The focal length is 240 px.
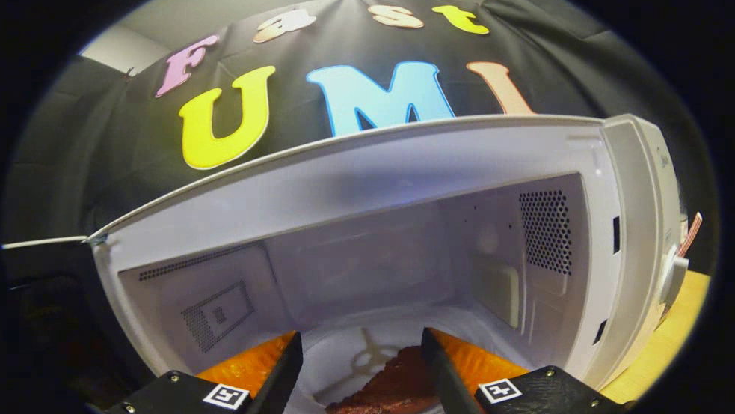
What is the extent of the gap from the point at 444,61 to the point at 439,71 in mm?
64

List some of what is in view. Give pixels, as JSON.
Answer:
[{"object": "open microwave", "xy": [354, 206]}, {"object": "glass plate", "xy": [339, 367]}]

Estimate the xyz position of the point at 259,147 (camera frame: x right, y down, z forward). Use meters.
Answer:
(-0.246, -0.163, 0.513)

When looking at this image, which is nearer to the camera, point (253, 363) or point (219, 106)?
point (253, 363)

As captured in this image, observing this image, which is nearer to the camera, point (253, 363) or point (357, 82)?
point (253, 363)

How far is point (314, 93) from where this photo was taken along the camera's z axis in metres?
0.538

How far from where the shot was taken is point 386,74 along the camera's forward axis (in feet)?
1.803

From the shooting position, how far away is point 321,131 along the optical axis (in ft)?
1.703

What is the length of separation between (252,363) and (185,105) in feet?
2.723

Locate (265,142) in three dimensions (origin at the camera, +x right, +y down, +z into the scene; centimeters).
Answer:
(-23.3, -17.7, 51.6)

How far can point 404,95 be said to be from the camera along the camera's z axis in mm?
537

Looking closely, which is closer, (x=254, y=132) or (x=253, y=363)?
(x=253, y=363)

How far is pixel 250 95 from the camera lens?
543mm

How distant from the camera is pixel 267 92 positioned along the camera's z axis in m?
0.542

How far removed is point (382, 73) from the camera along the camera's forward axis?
0.550 metres

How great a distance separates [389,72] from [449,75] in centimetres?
16.3

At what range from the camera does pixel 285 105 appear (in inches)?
20.96

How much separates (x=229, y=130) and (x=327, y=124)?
255 millimetres
